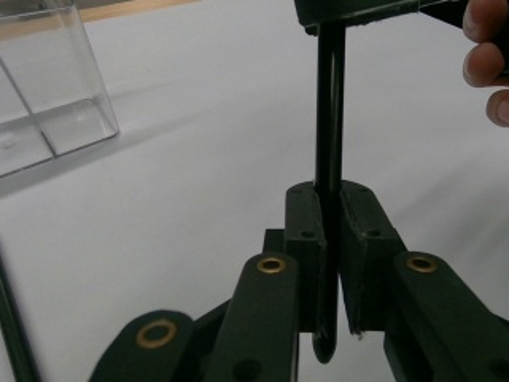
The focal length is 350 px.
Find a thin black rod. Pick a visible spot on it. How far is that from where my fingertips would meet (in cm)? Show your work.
Where the fingertips would meet: pixel (321, 213), depth ≈ 11.4 cm
Thin black rod: pixel (331, 29), depth ≈ 7.8 cm
Forward = object depth - fingertip depth = 7.8 - 11.4 = -3.6 cm
Right of the fingertips ≈ -0.1 cm
Down from the fingertips ≈ -4.4 cm
Total distance = √(forward² + right² + down²) = √((-3.6)² + (-0.1)² + (-4.4)²) = 5.7 cm
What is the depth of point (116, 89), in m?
0.279
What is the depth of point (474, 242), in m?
0.199
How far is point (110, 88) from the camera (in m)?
0.281
